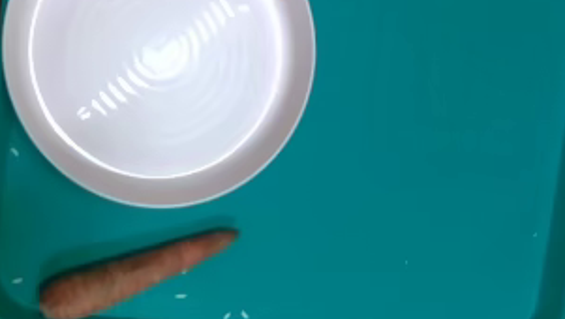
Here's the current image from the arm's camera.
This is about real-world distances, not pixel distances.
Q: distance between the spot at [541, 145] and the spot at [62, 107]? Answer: About 13.3 inches
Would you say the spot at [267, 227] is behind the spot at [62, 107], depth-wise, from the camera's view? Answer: Yes
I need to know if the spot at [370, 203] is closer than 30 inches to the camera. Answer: Yes
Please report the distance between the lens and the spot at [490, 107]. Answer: About 18.1 inches
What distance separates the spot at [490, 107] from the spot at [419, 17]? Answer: About 3.3 inches
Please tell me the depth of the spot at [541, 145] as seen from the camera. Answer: About 18.9 inches
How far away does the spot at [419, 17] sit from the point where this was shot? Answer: About 17.0 inches
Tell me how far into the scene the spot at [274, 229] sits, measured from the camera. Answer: About 16.1 inches
